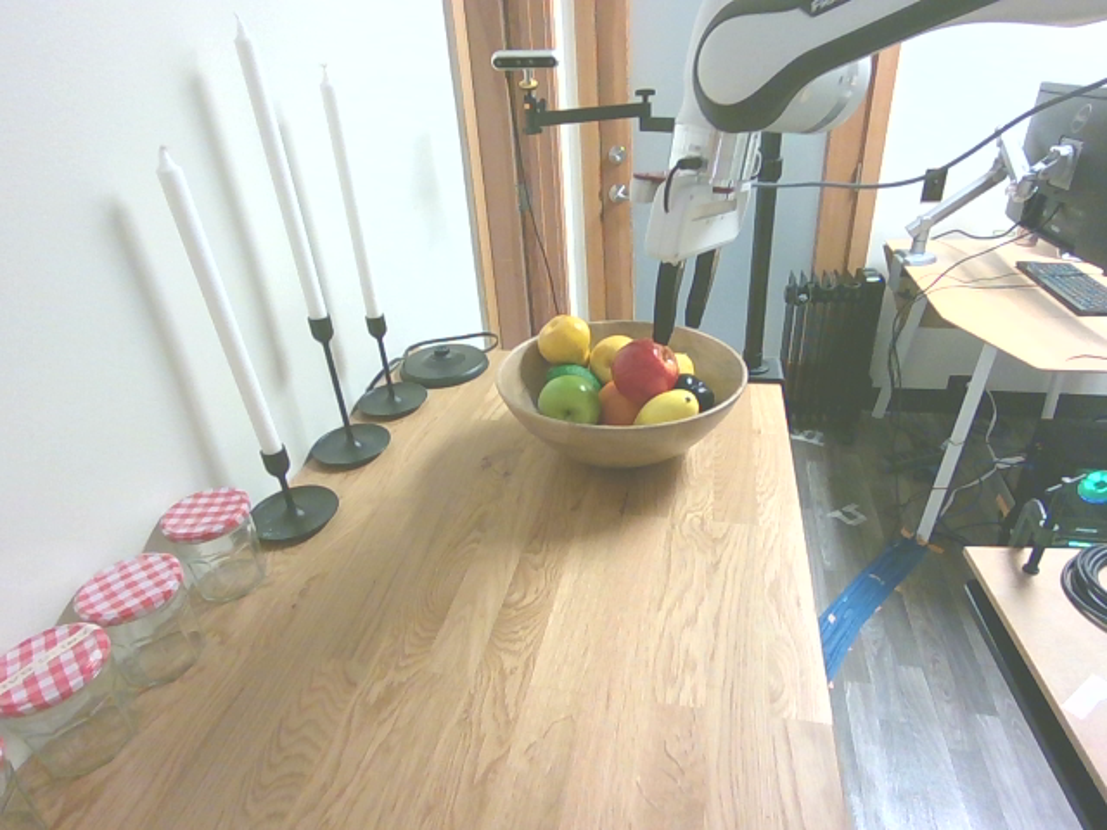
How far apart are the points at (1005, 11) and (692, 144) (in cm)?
27.9
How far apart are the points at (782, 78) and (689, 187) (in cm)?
14.1
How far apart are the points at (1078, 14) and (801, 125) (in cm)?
19.9
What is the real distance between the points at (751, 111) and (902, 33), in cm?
11.4
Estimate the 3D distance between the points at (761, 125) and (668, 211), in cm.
11.7
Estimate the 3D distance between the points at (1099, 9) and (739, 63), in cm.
22.8
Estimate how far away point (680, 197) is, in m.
0.651
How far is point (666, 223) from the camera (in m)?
0.662
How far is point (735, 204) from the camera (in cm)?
78.1
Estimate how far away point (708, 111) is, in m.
0.577
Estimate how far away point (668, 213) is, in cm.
65.9
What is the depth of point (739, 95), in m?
0.545
